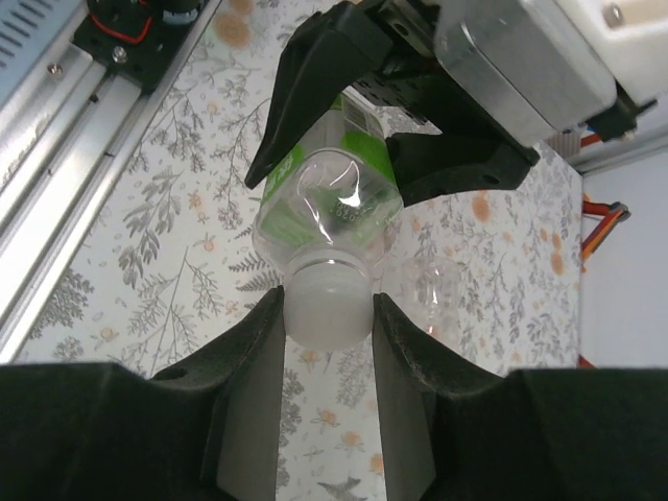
Query: So how far away from us is the white cap at (329,313) in this picture (meters)?
Result: 0.146
Query: Could you estimate how far the spot at pixel (112,136) is from the camera (meters)?
Result: 0.342
Query: how far away is the green-label bottle at (329,209) from the camera in this shot
Measure in meters.
Result: 0.169
Query: Give me the range from the camera to the spot at pixel (54,165). Measure in meters.
Result: 0.314
Query: the depth at the spot at pixel (294,463) (meters)?
Result: 0.371
Query: Estimate how far from the lens the spot at pixel (544,275) is. Measure in meters.
Result: 0.665
Query: I want the one farther from the camera, the spot at pixel (483,85) or the spot at pixel (371,61).
Result: spot at pixel (371,61)
